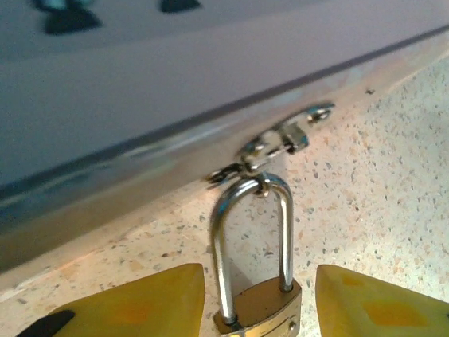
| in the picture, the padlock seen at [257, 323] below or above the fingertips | below |
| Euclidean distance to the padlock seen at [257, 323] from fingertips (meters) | 0.02 |
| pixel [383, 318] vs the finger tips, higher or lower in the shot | lower |
